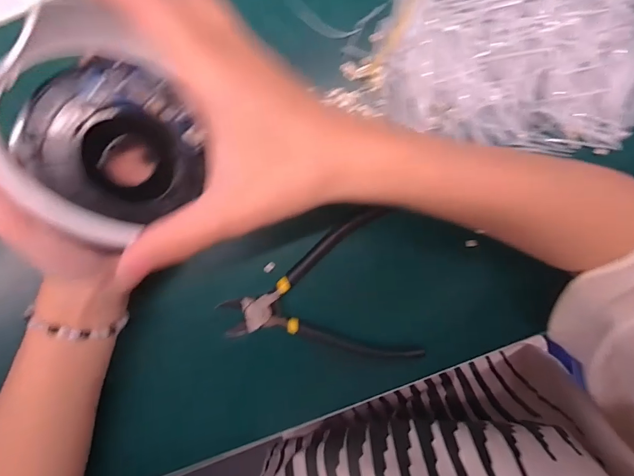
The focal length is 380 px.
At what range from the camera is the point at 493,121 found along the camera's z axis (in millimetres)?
273

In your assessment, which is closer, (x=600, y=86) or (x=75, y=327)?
(x=75, y=327)

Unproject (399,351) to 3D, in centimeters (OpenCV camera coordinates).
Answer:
(6.3, 8.6, 28.8)

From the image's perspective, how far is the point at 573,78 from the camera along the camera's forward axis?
0.271 metres

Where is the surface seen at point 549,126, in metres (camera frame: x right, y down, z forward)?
(0.164, -0.078, 0.274)

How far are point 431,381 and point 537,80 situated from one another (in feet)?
0.934

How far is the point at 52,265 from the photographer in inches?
8.29

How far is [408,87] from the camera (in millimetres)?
269

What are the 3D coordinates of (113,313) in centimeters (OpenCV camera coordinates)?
(-13.1, 4.8, 24.5)

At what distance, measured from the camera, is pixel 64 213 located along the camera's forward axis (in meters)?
0.143

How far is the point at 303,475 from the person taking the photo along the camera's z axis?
0.885 ft

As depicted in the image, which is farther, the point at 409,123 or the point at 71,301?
the point at 409,123

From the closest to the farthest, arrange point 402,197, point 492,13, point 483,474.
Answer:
1. point 402,197
2. point 483,474
3. point 492,13

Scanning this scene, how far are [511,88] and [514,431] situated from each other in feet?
0.751

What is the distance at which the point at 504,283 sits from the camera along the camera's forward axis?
293mm

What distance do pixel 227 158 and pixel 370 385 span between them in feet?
0.748

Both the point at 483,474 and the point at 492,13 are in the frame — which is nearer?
the point at 483,474

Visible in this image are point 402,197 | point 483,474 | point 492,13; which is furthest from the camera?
point 492,13

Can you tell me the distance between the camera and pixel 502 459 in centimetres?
21.4

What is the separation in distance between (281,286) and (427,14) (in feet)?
0.688

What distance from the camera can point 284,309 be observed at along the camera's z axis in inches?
11.00

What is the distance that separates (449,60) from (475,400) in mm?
307
